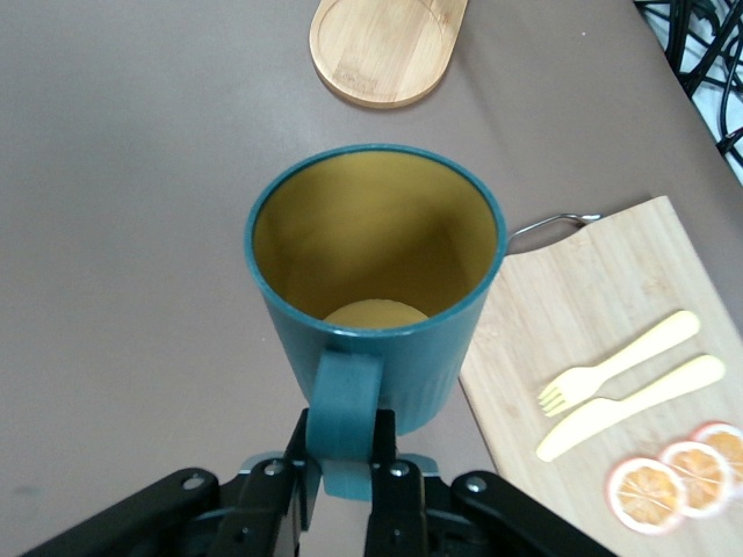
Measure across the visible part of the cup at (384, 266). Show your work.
Physical span: about 11.0 cm
Edges: (345, 146), (432, 415)
Apparent span = sqrt((432 - 345)^2 + (415 - 146)^2) = 283 px
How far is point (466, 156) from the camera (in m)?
0.425
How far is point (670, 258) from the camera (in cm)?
39.8
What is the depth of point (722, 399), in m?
0.377
